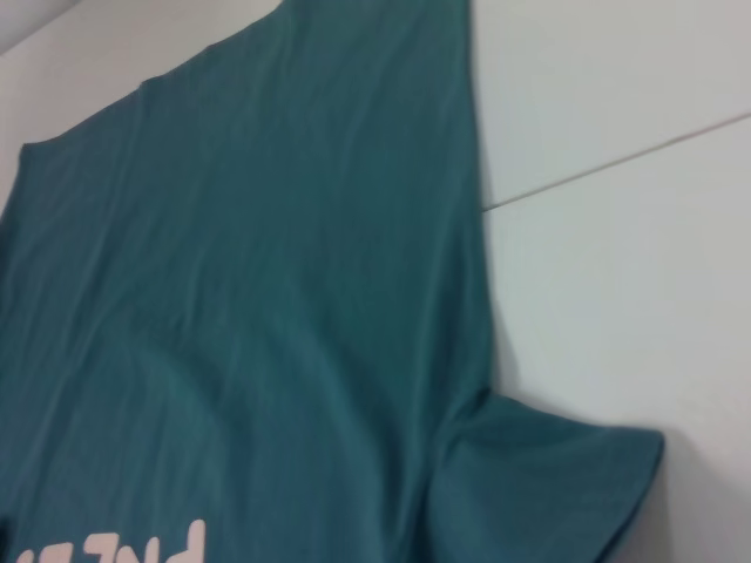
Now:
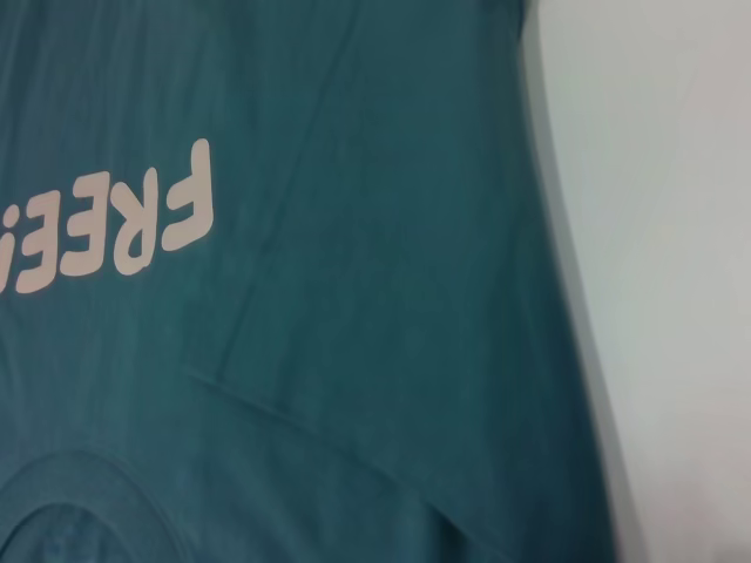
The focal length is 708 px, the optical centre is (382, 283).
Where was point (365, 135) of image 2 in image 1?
[331, 538]
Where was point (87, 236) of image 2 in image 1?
out of view
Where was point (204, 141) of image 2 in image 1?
[202, 522]
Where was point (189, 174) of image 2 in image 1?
[185, 549]
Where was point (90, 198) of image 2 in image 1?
[99, 556]
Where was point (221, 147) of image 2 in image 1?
[215, 530]
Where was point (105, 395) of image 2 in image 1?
out of view
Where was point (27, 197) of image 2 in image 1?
[42, 545]
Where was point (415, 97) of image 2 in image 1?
[371, 512]
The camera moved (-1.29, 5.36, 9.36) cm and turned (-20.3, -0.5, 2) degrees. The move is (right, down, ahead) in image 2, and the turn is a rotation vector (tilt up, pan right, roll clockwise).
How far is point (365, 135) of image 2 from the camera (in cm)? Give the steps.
Same point in image 1: (331, 538)
Lens distortion: small
Corrected for the turn = (331, 538) rotated by (20.3, 0.5, -2) degrees = (344, 278)
Shift in y = 278 - 135 = 143 px
Pixels from centre = 278 - 283 = -5 px
Depth = (focal length × move down - pixels from centre × move ahead) / shift = (708 × 5.36 - (-5) × 9.36) / 143 = (3794.88 - (-46.8)) / 143 = 3841.68 / 143 = 26.9 cm
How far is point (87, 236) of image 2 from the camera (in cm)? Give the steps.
Same point in image 1: out of view, so can't triangulate
Depth by eye ≈ 36.5 cm
